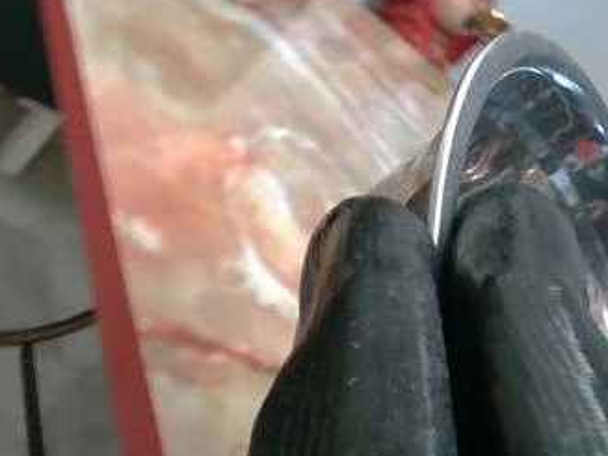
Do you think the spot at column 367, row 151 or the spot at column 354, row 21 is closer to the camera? The spot at column 367, row 151, by the look of it.
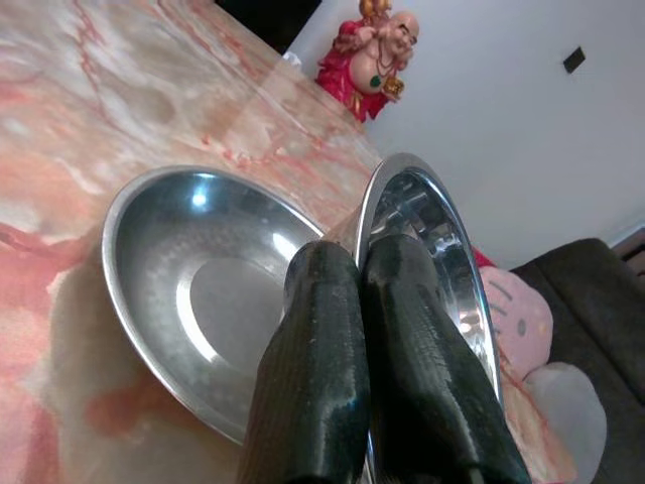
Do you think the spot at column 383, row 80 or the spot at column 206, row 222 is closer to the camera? The spot at column 206, row 222, by the look of it.
